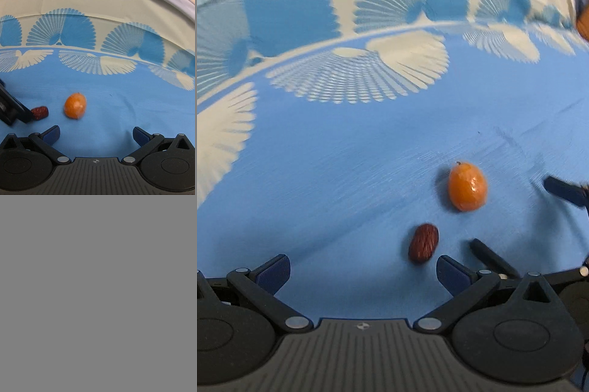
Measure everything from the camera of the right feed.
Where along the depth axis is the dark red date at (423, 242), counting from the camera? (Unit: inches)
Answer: Close to 6.5 inches.
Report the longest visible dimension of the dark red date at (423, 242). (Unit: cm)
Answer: Probably 3.4 centimeters.
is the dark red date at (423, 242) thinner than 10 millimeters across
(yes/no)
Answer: no
